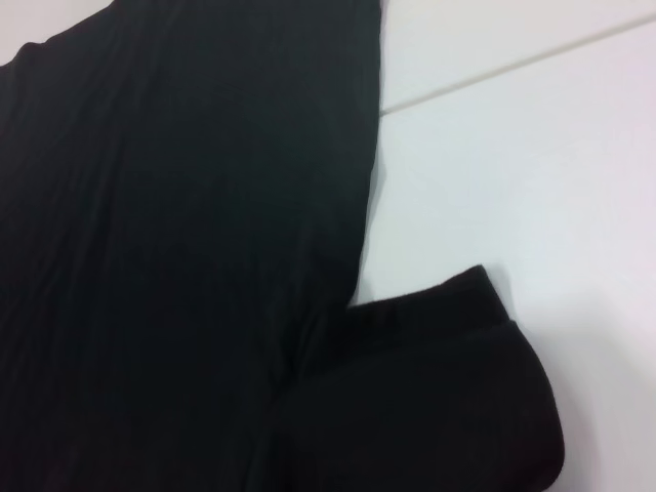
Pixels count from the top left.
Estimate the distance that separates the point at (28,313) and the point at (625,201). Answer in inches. 14.7 in
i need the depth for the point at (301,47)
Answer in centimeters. 43.2 cm
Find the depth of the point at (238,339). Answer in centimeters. 31.7 cm
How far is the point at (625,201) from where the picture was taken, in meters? 0.254 m
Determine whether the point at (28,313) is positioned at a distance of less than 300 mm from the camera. No
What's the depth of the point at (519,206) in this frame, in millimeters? 278 mm
